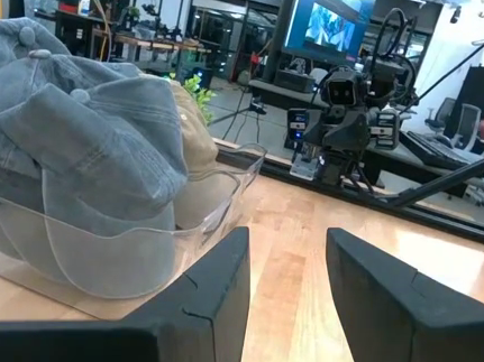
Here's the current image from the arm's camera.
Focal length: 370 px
gripper tip distance to the grey hats at column 45, row 115: 0.204m
